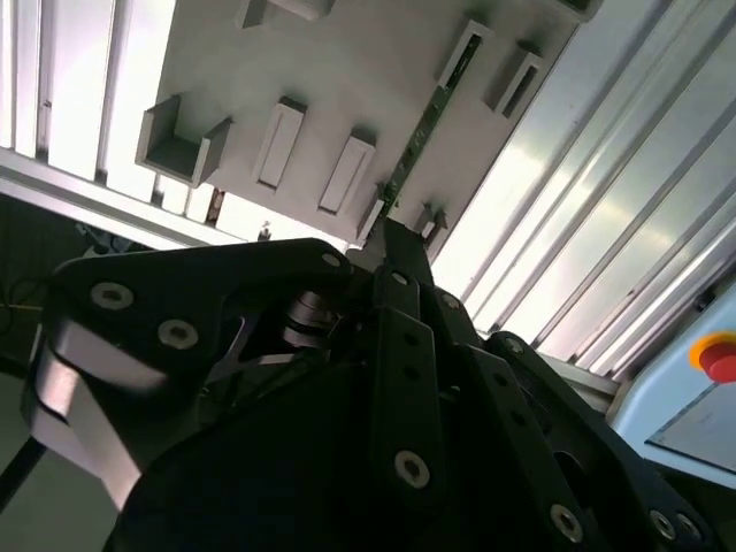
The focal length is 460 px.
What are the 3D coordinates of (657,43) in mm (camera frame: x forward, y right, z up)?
(261, 169, 133)

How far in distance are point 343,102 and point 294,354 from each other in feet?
0.675

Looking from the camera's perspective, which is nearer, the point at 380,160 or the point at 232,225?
the point at 380,160

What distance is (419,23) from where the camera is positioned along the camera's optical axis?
0.253 m

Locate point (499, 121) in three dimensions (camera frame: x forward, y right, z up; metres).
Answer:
(0.281, 0.083, 0.094)

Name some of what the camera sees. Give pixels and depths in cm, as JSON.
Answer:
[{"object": "plate", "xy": [346, 69], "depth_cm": 26.6}, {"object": "ram", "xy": [434, 109], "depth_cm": 27.2}]

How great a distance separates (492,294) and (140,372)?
32.0cm

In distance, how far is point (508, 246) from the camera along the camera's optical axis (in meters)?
0.335

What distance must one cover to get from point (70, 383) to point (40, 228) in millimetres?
1468

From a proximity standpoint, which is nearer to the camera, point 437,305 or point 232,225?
point 437,305

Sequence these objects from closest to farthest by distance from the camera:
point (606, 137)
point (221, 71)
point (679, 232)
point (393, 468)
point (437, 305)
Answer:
point (393, 468), point (437, 305), point (221, 71), point (606, 137), point (679, 232)

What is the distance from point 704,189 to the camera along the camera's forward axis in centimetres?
30.7

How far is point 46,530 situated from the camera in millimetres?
1468

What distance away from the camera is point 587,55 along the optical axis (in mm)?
264

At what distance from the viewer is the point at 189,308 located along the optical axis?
0.262ft

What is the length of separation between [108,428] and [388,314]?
0.056 m

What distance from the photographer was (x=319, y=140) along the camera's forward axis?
28.9 cm

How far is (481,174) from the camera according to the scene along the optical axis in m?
0.301
